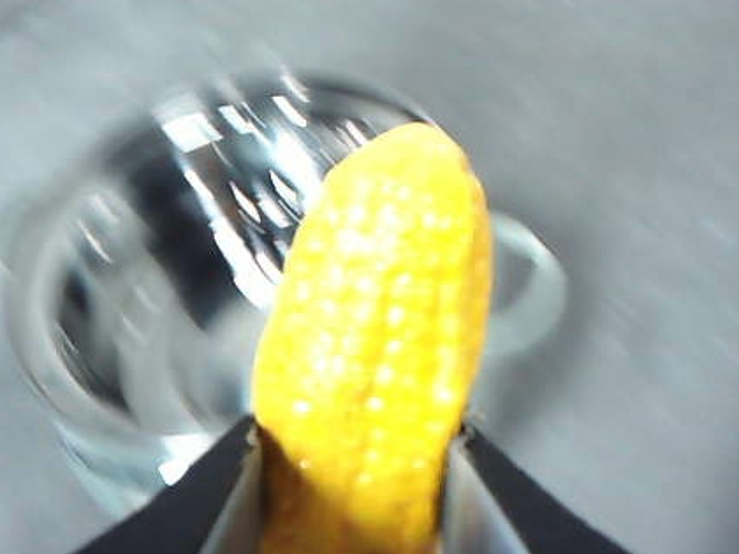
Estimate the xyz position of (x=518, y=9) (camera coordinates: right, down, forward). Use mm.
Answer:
(127, -229, 683)

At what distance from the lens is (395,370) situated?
11.4 cm

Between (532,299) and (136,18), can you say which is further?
(136,18)

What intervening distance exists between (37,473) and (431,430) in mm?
434

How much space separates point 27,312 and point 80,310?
34 mm

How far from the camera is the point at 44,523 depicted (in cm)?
46.2

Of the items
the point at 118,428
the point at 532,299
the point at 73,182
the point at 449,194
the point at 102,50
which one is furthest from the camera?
the point at 102,50

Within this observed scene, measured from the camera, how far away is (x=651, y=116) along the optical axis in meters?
0.577

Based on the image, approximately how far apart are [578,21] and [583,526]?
24.78 inches

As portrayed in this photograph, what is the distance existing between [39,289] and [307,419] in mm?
331

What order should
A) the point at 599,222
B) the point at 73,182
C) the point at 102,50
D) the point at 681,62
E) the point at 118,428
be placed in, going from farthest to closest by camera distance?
the point at 102,50 → the point at 681,62 → the point at 599,222 → the point at 73,182 → the point at 118,428

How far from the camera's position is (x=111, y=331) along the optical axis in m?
0.446

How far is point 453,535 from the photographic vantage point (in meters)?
0.118

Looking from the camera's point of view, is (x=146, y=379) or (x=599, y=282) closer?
(x=146, y=379)

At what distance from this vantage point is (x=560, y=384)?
45.9cm

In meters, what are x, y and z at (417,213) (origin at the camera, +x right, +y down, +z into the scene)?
(0.007, -0.009, 0.113)

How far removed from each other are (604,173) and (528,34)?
0.561ft

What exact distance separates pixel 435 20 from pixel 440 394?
631 mm

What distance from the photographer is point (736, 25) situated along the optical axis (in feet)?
2.032

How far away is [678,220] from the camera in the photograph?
1.693 feet

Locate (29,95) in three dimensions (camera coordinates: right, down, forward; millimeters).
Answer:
(-315, -168, 736)

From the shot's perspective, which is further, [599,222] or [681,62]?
[681,62]

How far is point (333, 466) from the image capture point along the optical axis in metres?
0.115
